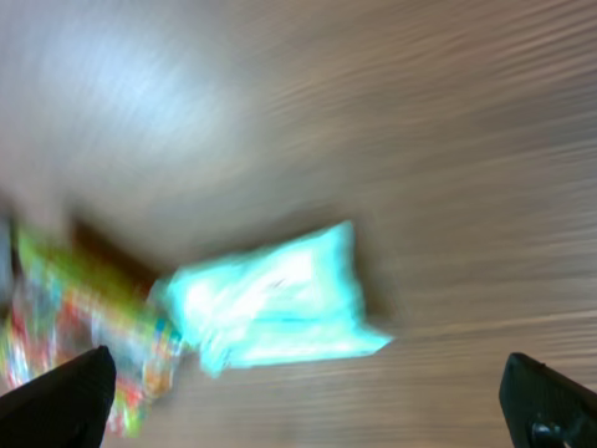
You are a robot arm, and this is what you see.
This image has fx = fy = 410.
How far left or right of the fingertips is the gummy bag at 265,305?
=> left 0.024 meters
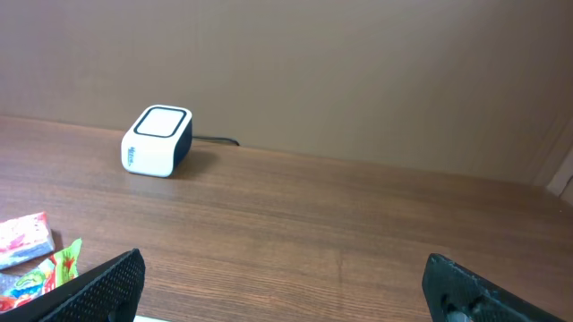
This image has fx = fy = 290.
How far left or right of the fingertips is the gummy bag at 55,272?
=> left 0.211 meters
